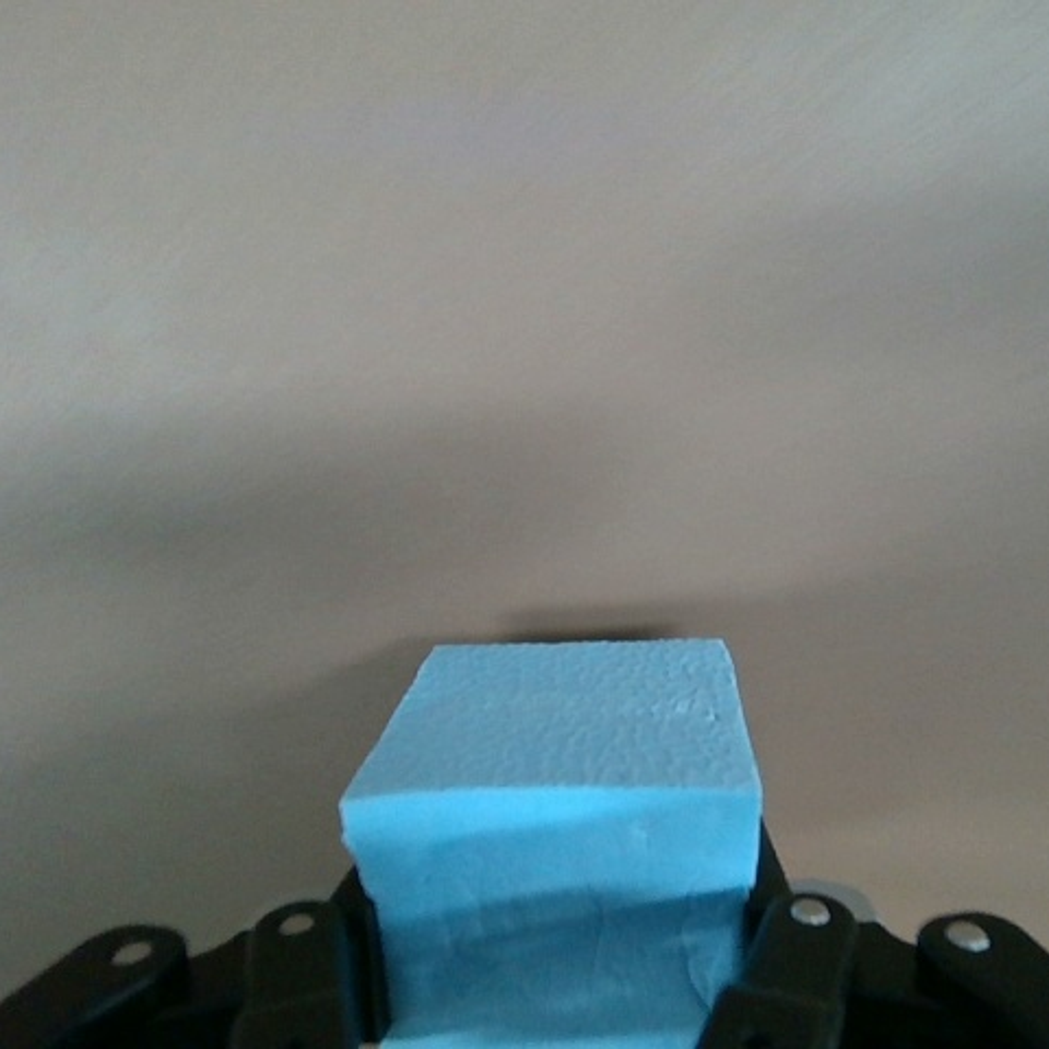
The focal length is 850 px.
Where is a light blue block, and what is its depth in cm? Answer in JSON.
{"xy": [551, 809], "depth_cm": 11.9}
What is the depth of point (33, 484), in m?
0.17
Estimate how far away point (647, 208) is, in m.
0.17
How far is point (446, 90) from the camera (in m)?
0.16
